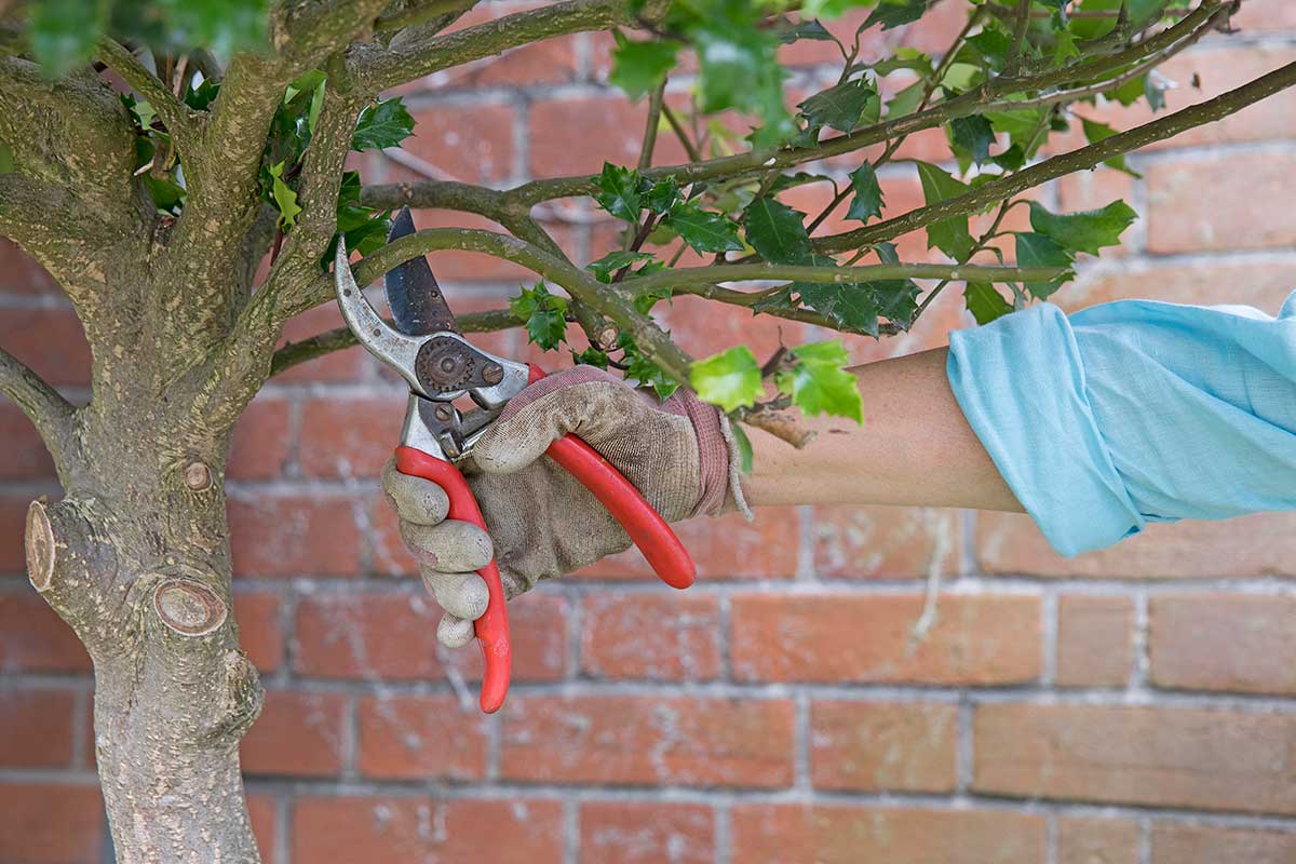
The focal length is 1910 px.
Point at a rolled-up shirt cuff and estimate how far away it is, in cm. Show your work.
Pixel: (1042, 428)
Endpoints: (990, 324), (1102, 547)
Size in the image = √((1102 − 990)² + (547 − 324)²) = 250 px
Real size ≈ 11.8 cm
Depth = focal length × real size ÷ size in the image = 1910 × 11.8 ÷ 250 = 90.2 cm
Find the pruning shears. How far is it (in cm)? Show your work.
Pixel: (458, 433)
Endpoints: (341, 239), (672, 584)
Size in the image = √((672 − 341)² + (584 − 239)²) = 478 px
Real size ≈ 22.2 cm
Depth = focal length × real size ÷ size in the image = 1910 × 22.2 ÷ 478 = 88.7 cm
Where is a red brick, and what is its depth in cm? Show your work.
Pixel: (886, 640)
Endpoints: (732, 637), (1038, 640)
Size in the image = √((1038 − 732)² + (640 − 637)²) = 306 px
Real size ≈ 20.8 cm
Depth = focal length × real size ÷ size in the image = 1910 × 20.8 ÷ 306 = 129.8 cm
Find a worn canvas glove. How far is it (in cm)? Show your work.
Pixel: (553, 496)
Endpoints: (416, 556), (719, 414)
Size in the image = √((719 − 416)² + (556 − 414)²) = 335 px
Real size ≈ 16.3 cm
Depth = focal length × real size ÷ size in the image = 1910 × 16.3 ÷ 335 = 92.9 cm
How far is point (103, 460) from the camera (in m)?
0.838
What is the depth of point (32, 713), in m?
1.424
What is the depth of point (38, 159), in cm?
81.5
